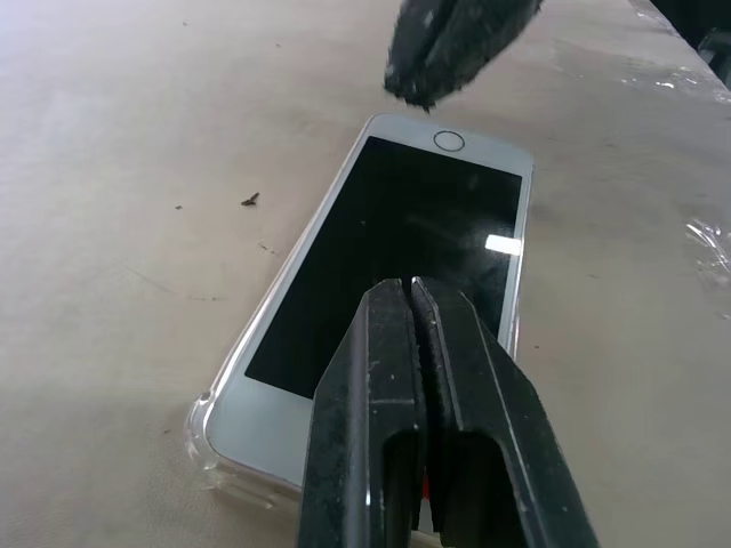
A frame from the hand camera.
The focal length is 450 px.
Prompt: If you stretched a string from point (338, 18) straight to point (455, 62), how long would it be? Reply in plain English.
Response: I'd say 125mm.

Prompt: How far from the camera would you say point (37, 204) is? Reply in plain English.
Response: Roughly 123mm from the viewpoint.

Prompt: Is it point (626, 416) or point (422, 329) that's farther from the camera? Reply in plain English.
Response: Point (626, 416), by depth.

Prompt: Which has the lower depth value, point (441, 272) or point (276, 437)? Reply in plain English.
Response: Pretty sure it's point (276, 437).

